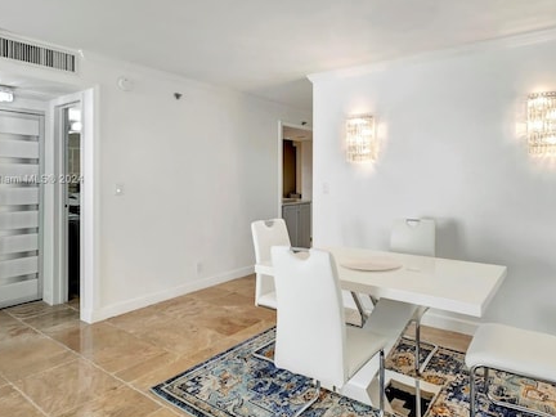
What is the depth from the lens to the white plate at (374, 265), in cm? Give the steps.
Opposite edges: (342, 266), (401, 266)
Physical size across the line of sight ≈ 37.0 cm
Size in the image = 401 − 342 = 59 px
Focal length ≈ 380 px
Distance from the camera = focal length × physical size / size in the image = 380 × 37.0 / 59 = 238.3 cm
